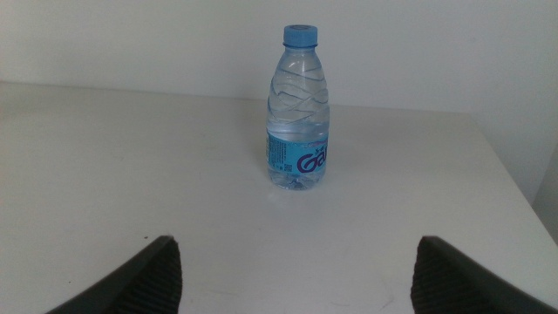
Less than 40 cm from the camera: is that where pixel x=287, y=262 is? yes
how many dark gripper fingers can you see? two
I want to know how far the blue bottle at x=299, y=110 is from the camera. Report lengths in cm. Reply in plain English. 37.8 cm.
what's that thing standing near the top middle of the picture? it's a clear plastic water bottle.
Based on this photo, what's the distance between the blue bottle at x=299, y=110 and pixel x=480, y=88? Report lengths in cm. Reply in plain English. That's roughly 36.3 cm.
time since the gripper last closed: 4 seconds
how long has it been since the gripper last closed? 4 seconds
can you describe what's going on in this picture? a clear plastic water bottle with a blue cap and a blue label stands upright on a plain, pale tabletop. there's a light wall behind it, and two dark gripper fingers poke in from the bottom of the view. nothing else is on the visible part of the table.
Pixel x=480, y=88 and pixel x=166, y=222: which one is nearer to the camera? Reply in plain English. Pixel x=166, y=222 is closest.
